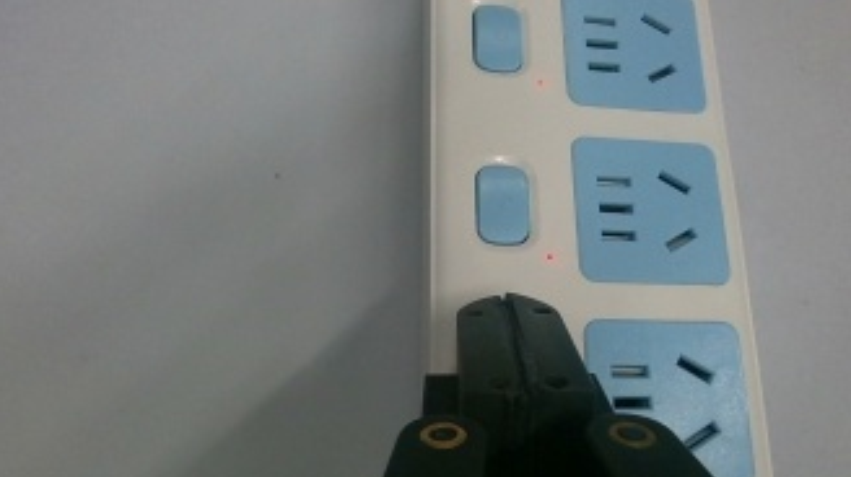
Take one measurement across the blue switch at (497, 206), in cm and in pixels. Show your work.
True size ≈ 1.1 cm
Opposite edges: (478, 206), (527, 206)
Size in pixels = 527 - 478 = 49 px
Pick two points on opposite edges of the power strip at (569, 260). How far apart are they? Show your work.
True size ≈ 7.0 cm
Opposite edges: (429, 260), (743, 260)
Size in pixels = 743 - 429 = 314 px
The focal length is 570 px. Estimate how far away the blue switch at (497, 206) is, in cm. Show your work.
Distance from the camera = focal length × true size / size in pixels = 570 × 1.1 / 49 = 12.8 cm
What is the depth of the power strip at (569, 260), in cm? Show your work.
Distance from the camera = focal length × true size / size in pixels = 570 × 7.0 / 314 = 12.7 cm
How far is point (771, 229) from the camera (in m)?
0.16
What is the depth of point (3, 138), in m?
0.14
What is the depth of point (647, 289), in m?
0.12
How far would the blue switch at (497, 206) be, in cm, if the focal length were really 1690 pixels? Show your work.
Distance from the camera = focal length × true size / size in pixels = 1690 × 1.1 / 49 = 37.9 cm
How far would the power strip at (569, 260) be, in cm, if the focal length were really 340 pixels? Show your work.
Distance from the camera = focal length × true size / size in pixels = 340 × 7.0 / 314 = 7.6 cm
